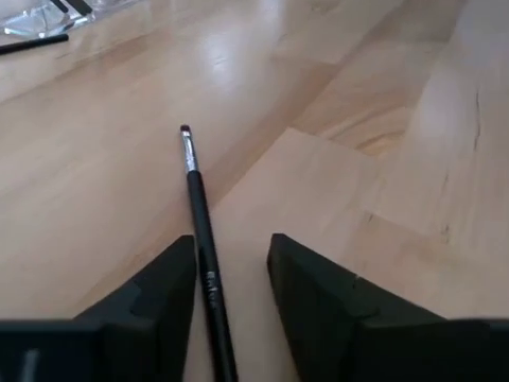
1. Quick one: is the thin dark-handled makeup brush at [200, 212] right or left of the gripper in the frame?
left
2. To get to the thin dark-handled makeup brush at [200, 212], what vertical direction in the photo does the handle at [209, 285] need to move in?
up
